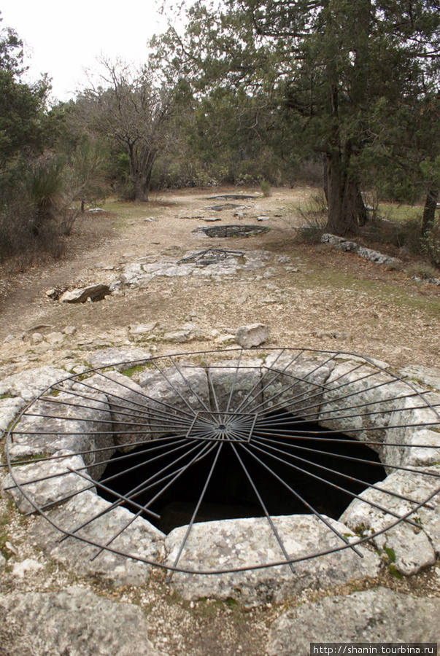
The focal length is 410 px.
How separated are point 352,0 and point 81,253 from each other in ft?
21.8

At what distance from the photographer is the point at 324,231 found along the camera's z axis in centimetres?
891

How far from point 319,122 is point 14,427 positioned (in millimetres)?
6934

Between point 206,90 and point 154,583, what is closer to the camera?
point 154,583

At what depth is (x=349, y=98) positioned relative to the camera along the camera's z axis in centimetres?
727

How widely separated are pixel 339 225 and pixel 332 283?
10.5 ft

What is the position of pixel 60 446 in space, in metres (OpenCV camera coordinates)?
(-0.89, 0.67, 2.29)

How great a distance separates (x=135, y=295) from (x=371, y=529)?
180 inches

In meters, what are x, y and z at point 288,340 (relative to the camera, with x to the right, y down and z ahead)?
(0.67, 0.12, 3.96)

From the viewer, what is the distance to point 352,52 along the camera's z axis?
682 centimetres

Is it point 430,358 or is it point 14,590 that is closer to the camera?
point 14,590

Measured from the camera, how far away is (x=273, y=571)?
1548 mm

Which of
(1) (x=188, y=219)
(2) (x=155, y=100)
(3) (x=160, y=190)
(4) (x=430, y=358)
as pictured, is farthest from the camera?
(3) (x=160, y=190)

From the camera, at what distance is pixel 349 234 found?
28.9 ft

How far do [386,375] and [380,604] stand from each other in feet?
6.02

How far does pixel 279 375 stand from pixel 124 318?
242 cm

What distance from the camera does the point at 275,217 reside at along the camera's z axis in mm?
13016

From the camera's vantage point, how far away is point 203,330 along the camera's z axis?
4.30 meters

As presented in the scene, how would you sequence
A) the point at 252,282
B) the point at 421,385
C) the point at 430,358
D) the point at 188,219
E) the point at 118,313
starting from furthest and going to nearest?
the point at 188,219 → the point at 252,282 → the point at 118,313 → the point at 430,358 → the point at 421,385

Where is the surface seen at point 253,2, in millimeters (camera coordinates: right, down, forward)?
(586, -5691, 7105)

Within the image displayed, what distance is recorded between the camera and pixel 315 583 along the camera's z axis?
1.52 metres

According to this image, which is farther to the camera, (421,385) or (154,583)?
(421,385)

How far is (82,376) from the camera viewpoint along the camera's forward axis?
121 inches
